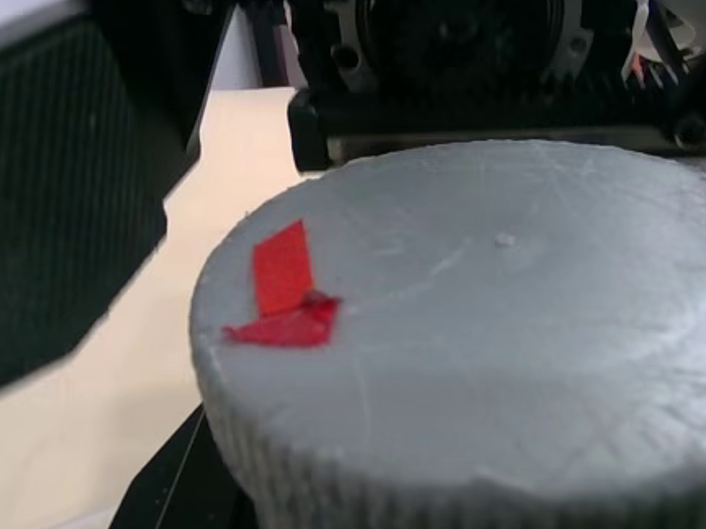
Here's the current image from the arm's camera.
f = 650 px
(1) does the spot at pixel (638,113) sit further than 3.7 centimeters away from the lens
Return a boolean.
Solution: true
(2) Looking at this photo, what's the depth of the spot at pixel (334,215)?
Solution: 6.7 centimeters
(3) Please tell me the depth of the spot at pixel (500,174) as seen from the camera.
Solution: 6.8 centimeters
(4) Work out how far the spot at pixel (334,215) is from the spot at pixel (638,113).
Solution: 5.2 centimeters
